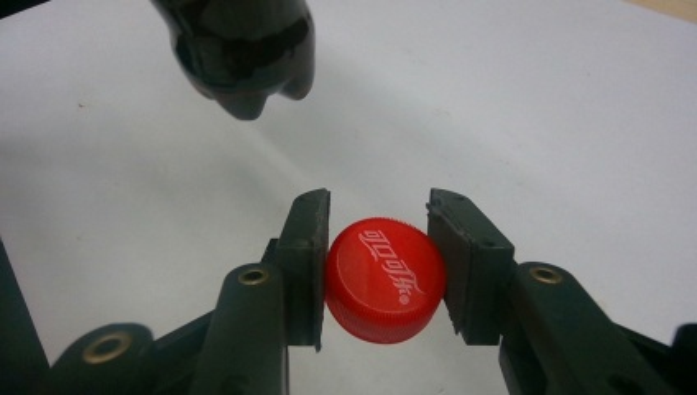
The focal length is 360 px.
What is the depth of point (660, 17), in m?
0.302
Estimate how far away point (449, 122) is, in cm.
25.5
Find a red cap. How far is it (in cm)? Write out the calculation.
Position in the image: (383, 277)
Opposite edges: (385, 218), (385, 343)
Size in pixels = 343 - 218 = 125 px
Physical size ≈ 2.9 cm
Distance from the camera = focal length · physical size / size in pixels = 360 · 2.9 / 125 = 8.4 cm
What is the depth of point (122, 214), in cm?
23.2
